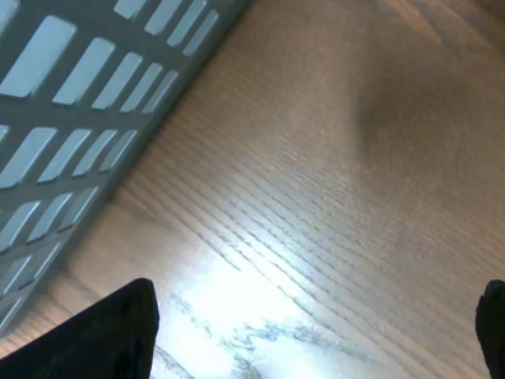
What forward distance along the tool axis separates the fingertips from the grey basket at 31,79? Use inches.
1.9 in or so.

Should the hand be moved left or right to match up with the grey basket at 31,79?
I'd say left.

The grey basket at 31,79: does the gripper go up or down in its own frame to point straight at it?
It's up in the gripper's frame.

